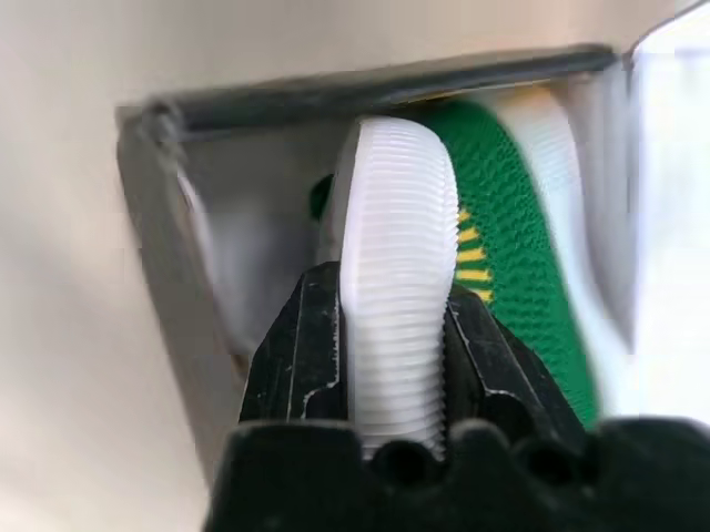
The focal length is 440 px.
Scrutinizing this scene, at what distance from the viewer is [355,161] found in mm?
81

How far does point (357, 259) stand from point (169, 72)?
0.218ft

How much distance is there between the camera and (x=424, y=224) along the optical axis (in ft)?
0.256

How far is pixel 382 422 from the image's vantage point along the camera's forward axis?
0.068 m

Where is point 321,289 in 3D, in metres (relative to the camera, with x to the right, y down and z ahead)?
(-0.005, 0.004, 0.076)

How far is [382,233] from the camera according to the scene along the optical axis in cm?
7.5

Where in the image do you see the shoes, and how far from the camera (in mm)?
[395,288], 73 mm

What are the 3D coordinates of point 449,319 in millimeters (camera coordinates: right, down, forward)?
(17, 9, 74)

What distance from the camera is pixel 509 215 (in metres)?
0.104

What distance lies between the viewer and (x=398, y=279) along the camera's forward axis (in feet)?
0.243

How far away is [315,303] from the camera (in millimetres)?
73

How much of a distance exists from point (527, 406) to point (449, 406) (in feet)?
0.048

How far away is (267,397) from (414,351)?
0.025m

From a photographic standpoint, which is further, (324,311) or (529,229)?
(529,229)

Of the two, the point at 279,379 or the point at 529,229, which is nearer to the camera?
the point at 279,379

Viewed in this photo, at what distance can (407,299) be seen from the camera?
73mm
